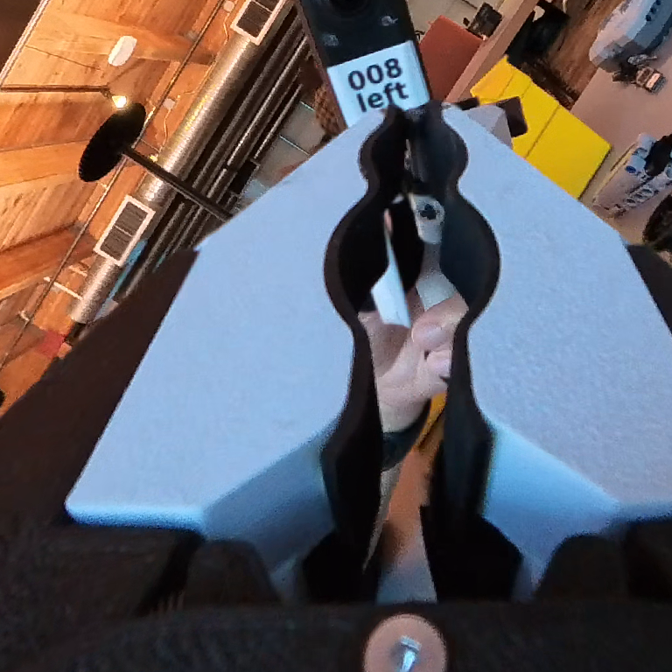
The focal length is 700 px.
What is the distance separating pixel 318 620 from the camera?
2.34 inches

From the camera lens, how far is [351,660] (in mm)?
58

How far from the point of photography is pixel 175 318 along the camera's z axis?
0.291 feet

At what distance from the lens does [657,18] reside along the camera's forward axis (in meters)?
0.482

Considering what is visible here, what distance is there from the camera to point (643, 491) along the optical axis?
68mm

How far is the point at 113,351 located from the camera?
8.6cm

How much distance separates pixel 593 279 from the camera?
0.087 metres

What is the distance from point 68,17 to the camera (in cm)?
472.8
